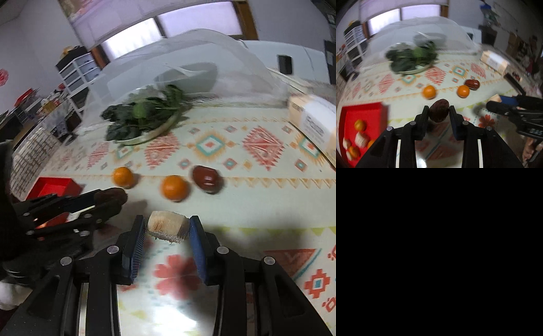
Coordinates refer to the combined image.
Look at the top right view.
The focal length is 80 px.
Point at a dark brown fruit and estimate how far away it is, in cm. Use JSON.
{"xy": [438, 112], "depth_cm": 11.2}
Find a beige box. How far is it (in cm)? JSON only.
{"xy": [494, 62], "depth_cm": 29.3}
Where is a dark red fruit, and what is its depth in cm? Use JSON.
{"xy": [472, 84], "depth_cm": 21.6}
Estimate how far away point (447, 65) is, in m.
0.311
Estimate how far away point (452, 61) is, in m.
0.332
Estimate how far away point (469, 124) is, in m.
0.075
